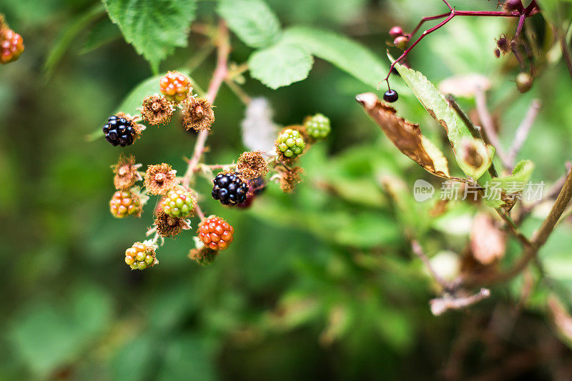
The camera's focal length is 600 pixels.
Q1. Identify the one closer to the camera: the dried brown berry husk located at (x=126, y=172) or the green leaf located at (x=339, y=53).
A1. The dried brown berry husk

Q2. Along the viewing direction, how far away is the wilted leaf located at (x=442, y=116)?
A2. Approximately 22.3 cm

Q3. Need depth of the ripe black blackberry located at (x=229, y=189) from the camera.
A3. Approximately 22.5 cm

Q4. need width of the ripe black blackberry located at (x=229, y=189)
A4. Approximately 1.4 cm

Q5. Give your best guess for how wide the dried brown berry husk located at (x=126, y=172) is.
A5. Approximately 1.3 cm

